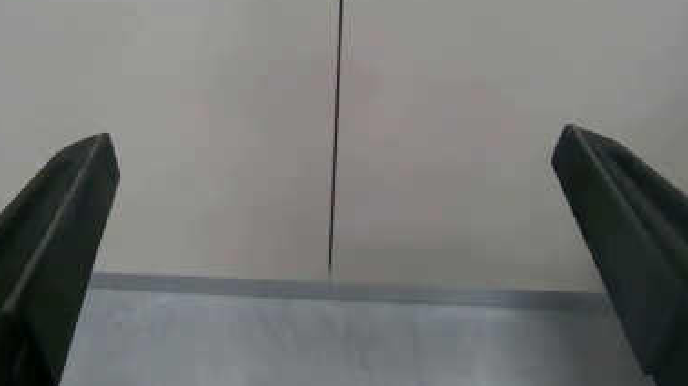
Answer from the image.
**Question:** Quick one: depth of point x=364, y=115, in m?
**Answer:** approx. 0.60 m

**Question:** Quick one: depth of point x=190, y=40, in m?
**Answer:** approx. 0.53 m

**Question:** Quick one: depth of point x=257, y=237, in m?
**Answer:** approx. 0.74 m

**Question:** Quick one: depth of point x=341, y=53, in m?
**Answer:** approx. 0.54 m

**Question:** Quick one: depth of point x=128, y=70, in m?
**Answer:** approx. 0.55 m

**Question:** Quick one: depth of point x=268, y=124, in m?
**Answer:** approx. 0.60 m

